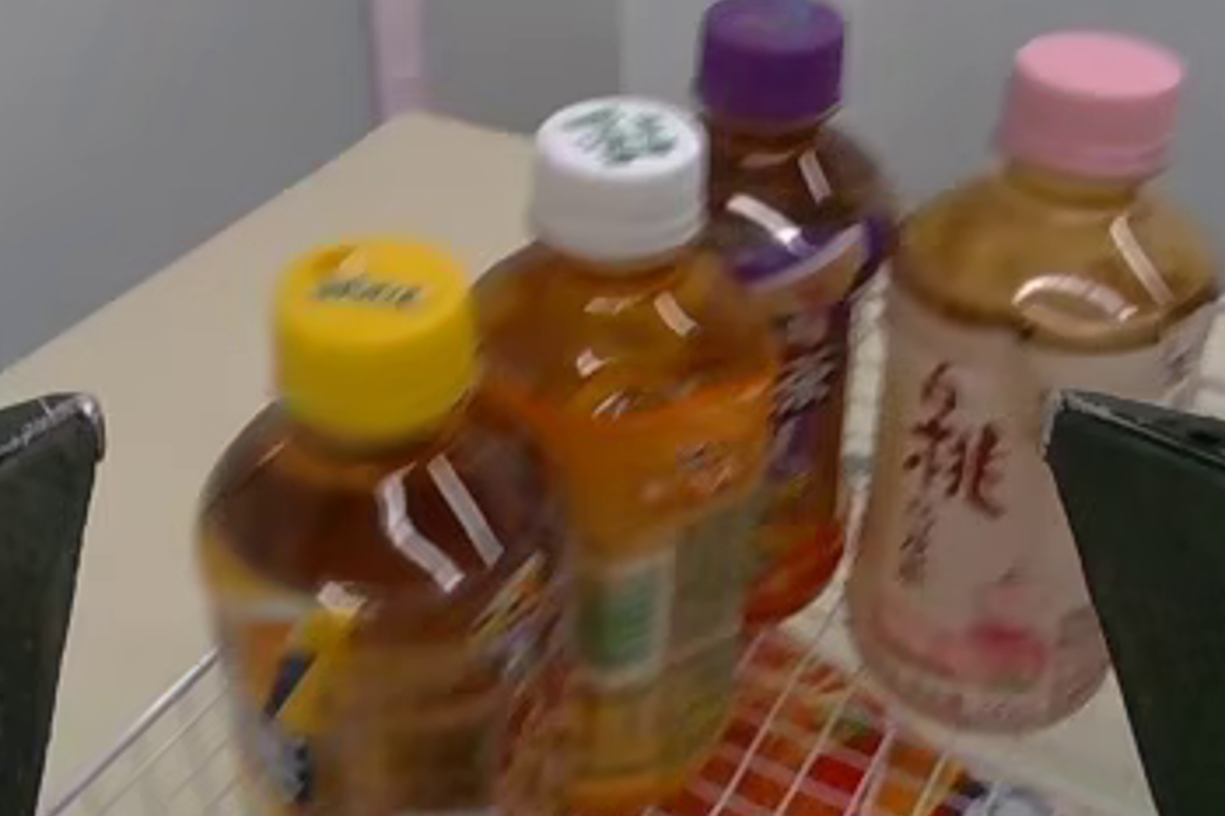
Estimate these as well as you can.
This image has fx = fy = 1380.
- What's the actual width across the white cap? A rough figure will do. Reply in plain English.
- The breadth of the white cap is about 1 in.
